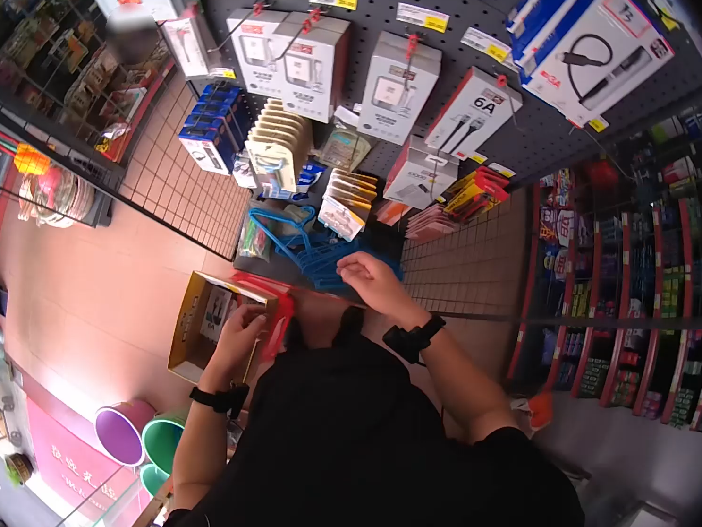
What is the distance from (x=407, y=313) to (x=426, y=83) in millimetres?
321

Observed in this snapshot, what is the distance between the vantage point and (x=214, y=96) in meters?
0.48

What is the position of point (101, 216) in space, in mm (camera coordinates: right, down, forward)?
(-1498, -299, 1254)

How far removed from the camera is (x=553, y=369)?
1119 millimetres

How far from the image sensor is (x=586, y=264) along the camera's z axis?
116.6 cm

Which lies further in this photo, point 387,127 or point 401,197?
point 401,197

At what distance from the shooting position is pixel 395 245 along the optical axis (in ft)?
4.55

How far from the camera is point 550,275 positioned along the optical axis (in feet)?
4.43

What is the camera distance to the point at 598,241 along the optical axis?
1113mm

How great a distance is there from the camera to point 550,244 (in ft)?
4.58

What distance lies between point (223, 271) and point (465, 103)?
1294 millimetres

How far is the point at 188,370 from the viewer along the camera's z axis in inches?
27.61

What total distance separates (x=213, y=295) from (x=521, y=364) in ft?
5.00

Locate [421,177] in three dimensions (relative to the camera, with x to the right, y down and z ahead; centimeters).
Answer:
(14.4, -17.3, 55.8)

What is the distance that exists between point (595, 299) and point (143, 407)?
2.43m

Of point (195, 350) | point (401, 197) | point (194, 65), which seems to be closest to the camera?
point (194, 65)

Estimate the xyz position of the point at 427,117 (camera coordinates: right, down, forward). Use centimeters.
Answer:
(14.6, -27.0, 47.9)

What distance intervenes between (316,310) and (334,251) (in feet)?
1.30

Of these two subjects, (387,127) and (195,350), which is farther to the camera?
(195,350)

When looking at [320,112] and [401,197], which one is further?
[401,197]

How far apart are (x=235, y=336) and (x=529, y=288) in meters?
1.61

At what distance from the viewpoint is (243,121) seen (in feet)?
1.86

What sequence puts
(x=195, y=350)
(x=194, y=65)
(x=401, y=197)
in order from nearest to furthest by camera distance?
(x=194, y=65), (x=401, y=197), (x=195, y=350)
